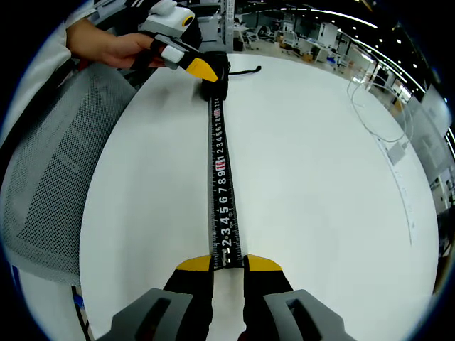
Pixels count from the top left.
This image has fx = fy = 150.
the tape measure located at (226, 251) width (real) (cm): 2.4
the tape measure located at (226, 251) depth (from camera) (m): 0.113
